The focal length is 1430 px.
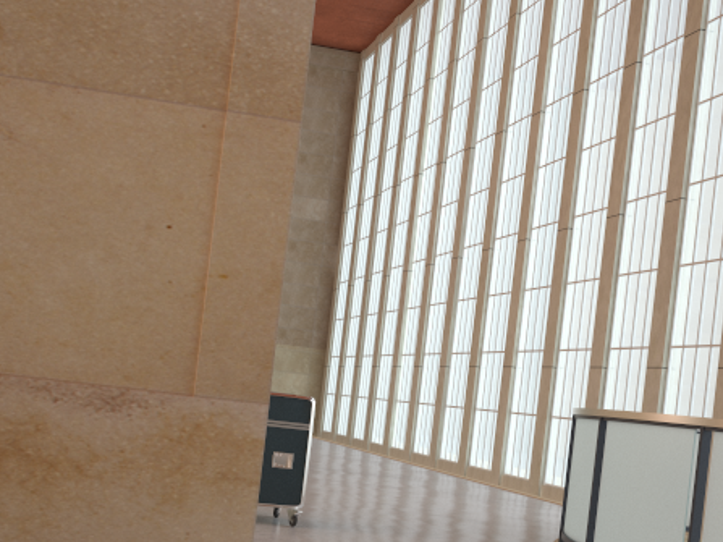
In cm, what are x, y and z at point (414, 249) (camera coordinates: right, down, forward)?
(194, -74, 5193)

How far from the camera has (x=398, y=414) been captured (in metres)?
50.8

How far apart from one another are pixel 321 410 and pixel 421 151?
54.8 ft

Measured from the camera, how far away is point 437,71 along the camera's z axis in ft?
171

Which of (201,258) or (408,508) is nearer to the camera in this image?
(201,258)

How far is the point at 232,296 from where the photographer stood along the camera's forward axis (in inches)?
409

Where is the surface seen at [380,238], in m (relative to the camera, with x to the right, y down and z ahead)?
(0.79, -1.27, 57.73)

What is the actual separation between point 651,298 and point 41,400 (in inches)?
875

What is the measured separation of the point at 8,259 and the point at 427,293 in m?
38.9

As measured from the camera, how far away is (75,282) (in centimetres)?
1019

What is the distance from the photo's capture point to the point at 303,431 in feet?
54.6

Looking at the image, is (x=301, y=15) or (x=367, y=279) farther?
(x=367, y=279)

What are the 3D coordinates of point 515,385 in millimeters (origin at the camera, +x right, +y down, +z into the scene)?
(4177, 3121, 38681)

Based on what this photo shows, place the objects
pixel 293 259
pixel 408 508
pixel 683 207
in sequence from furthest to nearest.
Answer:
pixel 293 259, pixel 683 207, pixel 408 508

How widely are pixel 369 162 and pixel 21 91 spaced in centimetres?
5187

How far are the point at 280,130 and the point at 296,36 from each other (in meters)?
0.69

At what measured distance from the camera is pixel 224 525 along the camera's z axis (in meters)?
10.3

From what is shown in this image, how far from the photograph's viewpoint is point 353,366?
59709 mm

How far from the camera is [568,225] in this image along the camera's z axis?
35892mm

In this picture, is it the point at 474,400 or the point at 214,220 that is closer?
the point at 214,220

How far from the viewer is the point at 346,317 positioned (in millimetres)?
61588

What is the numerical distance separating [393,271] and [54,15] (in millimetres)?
44617

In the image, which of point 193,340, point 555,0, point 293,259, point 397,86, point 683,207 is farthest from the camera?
point 293,259
